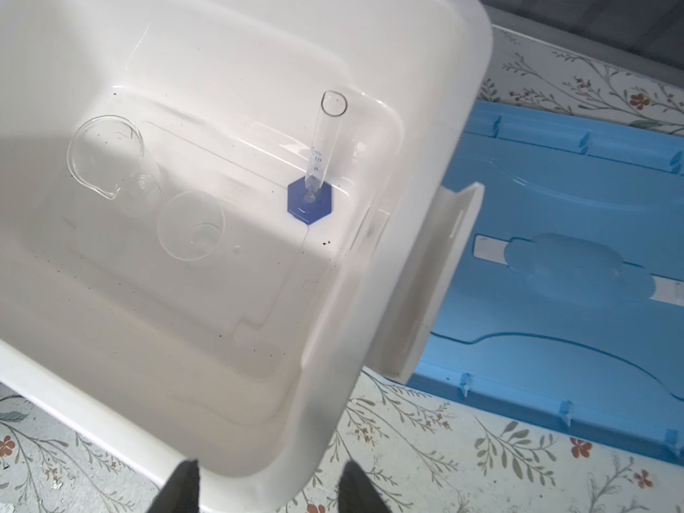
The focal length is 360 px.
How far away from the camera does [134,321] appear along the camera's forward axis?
0.926 ft

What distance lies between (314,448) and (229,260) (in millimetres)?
210

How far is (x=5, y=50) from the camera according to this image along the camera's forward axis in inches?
9.14

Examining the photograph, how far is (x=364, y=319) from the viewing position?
14.1 centimetres

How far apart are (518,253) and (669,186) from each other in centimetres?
14.4

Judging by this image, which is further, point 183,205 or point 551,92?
point 551,92

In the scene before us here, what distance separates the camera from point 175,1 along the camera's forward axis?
0.776 feet

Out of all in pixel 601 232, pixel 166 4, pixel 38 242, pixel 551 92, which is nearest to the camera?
pixel 166 4

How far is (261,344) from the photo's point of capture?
294 mm

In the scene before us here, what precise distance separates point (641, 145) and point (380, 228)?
0.328 m

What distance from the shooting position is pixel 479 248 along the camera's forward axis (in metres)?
0.338

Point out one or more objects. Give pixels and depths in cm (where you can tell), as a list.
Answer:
- spouted beaker (105, 150)
- measuring cylinder (321, 148): 24.4 cm
- smaller clear vessel (190, 225)
- blue lid (611, 210): 36.4 cm

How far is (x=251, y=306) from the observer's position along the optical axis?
0.984 feet

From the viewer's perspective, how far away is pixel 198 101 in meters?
0.323

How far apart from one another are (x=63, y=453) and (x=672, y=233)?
1.741ft

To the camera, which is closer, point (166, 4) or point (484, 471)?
point (166, 4)

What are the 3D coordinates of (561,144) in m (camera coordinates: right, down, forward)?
(0.188, -0.092, 0.374)

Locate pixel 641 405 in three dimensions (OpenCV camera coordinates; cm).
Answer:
(22.0, 10.7, 32.2)
